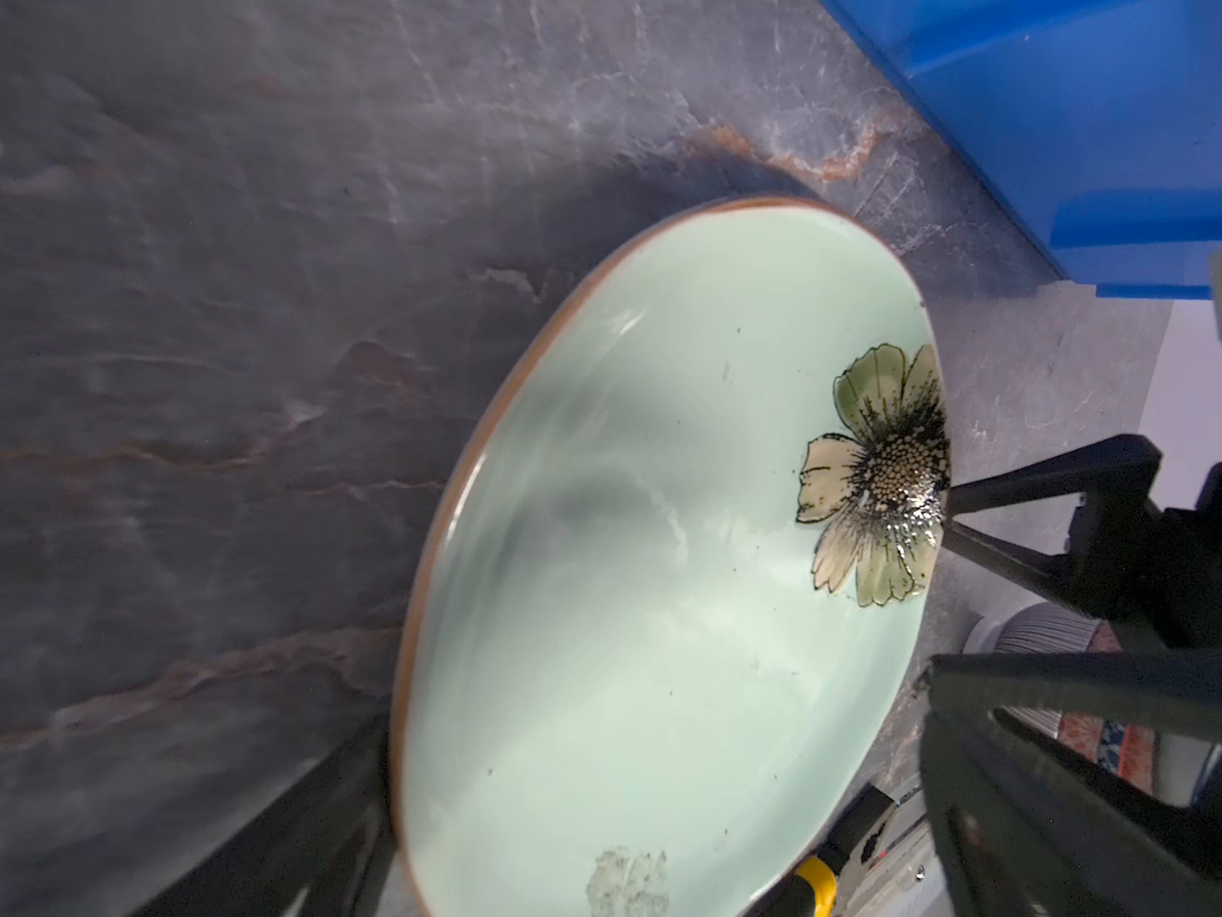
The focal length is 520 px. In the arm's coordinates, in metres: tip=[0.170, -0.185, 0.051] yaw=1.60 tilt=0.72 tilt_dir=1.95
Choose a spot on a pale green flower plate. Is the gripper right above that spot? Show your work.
Pale green flower plate: pixel (626, 594)
Spot straight below the gripper: (558, 659)
Gap right in the image ≈ 0.020 m
Gap up in the image ≈ 0.008 m
Image right, in the arm's axes = (cos(yaw), sin(yaw)) = (cos(1.60), sin(1.60)) = (-0.029, 1.000)
Image up, in the arm's axes = (-sin(yaw), cos(yaw)) = (-1.000, -0.029)
Move = gap right * image right + gap up * image up = 0.020 * (-0.029, 1.000) + 0.008 * (-1.000, -0.029) = (-0.009, 0.020) m
New position = tip + move = (0.170, -0.185) + (-0.009, 0.020) = (0.161, -0.165) m
Distance to move = sqrt((-0.009)^2 + 0.020^2) = 0.022 m
Lined up (within 0.02 m)? 0.022 >= 0.02, so no
